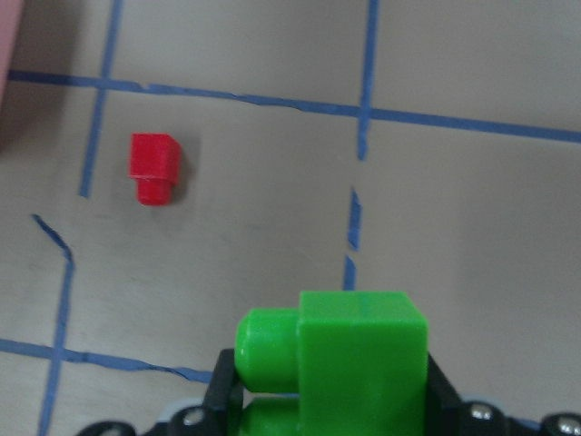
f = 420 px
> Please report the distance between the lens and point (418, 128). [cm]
Around 36.6 cm.
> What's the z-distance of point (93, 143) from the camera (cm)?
Around 37.8 cm.
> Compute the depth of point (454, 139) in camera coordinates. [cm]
Around 36.3 cm.
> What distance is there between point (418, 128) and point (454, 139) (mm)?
Around 31 mm.
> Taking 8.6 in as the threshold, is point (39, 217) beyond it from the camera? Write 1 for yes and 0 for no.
1
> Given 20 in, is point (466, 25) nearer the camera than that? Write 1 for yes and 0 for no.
1
